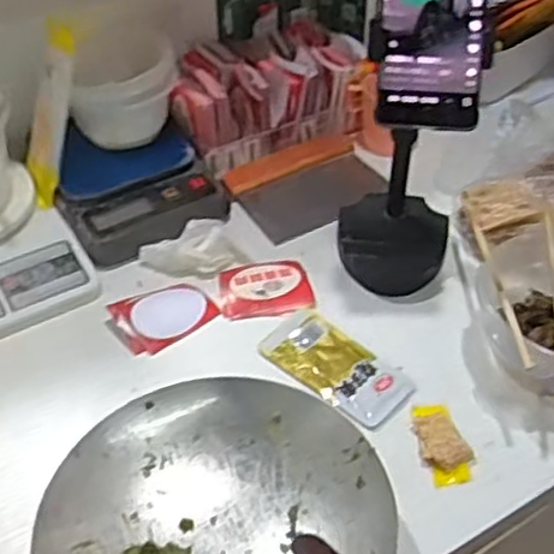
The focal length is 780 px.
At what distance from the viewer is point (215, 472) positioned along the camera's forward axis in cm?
55.2

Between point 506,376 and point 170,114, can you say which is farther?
point 170,114

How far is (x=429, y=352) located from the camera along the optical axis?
25.33 inches

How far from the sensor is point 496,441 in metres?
0.582

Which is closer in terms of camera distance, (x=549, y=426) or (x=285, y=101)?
(x=549, y=426)

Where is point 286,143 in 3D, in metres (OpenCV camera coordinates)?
(0.011, -0.140, 0.834)

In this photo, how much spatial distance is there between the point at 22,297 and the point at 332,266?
0.887 feet

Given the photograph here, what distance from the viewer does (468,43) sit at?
0.544 m

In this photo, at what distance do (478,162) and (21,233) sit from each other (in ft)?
1.454

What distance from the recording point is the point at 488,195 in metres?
0.725

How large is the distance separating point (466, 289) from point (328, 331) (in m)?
0.138

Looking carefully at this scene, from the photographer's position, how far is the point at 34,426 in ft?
2.002

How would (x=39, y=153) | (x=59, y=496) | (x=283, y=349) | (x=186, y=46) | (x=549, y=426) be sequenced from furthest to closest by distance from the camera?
(x=186, y=46)
(x=39, y=153)
(x=283, y=349)
(x=549, y=426)
(x=59, y=496)

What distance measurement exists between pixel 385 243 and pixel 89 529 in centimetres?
35.5

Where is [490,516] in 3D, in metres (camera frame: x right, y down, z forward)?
(0.152, 0.170, 0.540)

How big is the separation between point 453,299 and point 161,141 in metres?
0.333

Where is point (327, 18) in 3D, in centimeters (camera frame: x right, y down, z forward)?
(5.7, -28.9, 89.6)

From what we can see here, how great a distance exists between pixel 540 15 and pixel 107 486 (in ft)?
2.294

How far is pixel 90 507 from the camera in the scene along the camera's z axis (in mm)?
520

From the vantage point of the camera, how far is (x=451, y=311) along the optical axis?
2.220 ft

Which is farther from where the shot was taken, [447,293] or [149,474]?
[447,293]

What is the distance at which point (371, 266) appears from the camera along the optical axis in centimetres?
70.1

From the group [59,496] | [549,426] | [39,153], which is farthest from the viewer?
[39,153]
